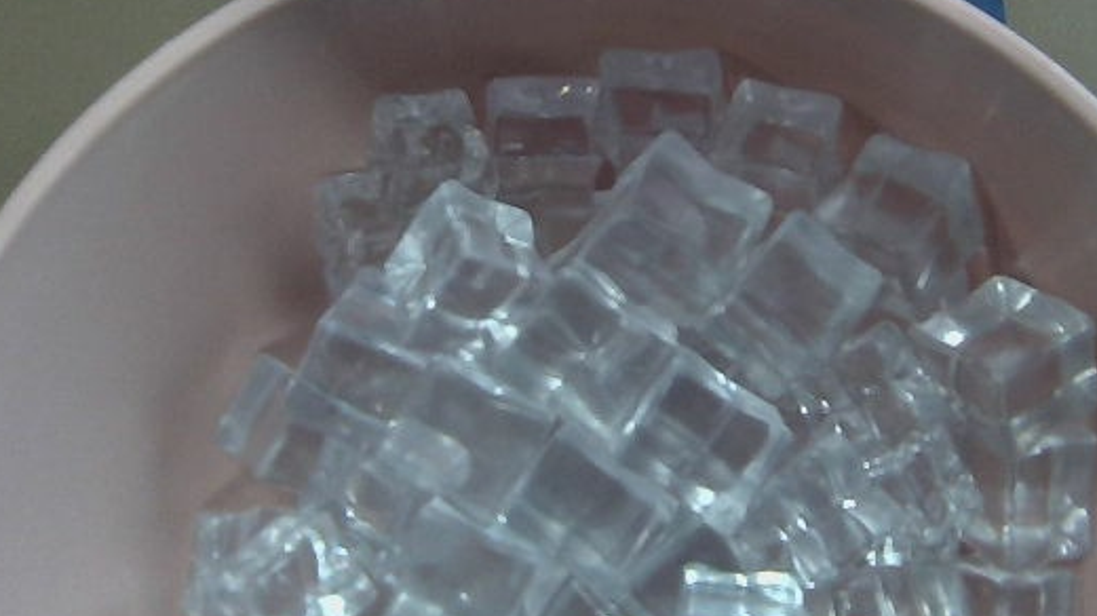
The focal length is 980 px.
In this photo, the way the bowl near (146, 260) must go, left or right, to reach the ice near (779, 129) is right.
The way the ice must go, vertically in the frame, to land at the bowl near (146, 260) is down.
